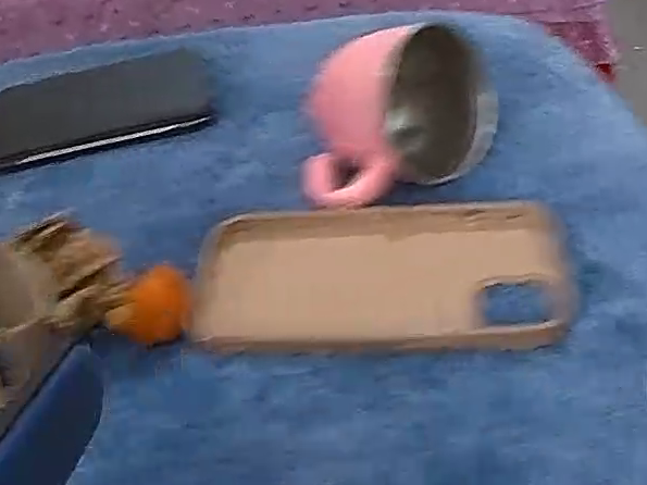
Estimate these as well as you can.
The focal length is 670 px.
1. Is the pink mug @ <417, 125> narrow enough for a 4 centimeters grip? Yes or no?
No
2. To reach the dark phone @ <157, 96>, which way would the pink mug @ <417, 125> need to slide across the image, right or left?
left
